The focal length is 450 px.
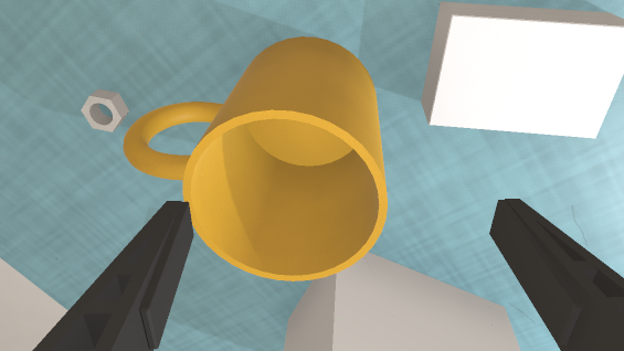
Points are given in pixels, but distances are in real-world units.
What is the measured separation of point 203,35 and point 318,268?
12.8 centimetres

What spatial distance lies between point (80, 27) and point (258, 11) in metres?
0.09

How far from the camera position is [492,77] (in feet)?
0.63

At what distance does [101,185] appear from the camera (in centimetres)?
27.6

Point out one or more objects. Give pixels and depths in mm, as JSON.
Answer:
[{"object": "mug", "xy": [281, 168], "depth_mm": 244}, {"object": "nut", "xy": [101, 117], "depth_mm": 246}, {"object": "block", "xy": [526, 68], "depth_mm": 190}, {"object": "box", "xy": [397, 328], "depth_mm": 241}]

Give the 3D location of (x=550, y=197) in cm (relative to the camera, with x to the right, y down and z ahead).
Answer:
(13.3, 1.2, 25.4)

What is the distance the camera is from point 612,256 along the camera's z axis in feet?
0.89

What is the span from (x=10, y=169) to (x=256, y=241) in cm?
18.7

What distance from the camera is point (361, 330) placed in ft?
0.75

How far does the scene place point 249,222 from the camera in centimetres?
19.7

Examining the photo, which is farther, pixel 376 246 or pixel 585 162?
pixel 376 246

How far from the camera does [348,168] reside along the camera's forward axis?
23.1 cm

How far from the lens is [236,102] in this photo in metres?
0.16

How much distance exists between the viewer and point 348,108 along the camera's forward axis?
6.30 inches

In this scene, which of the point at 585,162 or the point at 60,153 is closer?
the point at 585,162

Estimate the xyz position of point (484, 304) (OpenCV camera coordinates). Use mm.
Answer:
(111, 83, 292)

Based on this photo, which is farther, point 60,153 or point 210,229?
point 60,153

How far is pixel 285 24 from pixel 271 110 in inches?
3.60
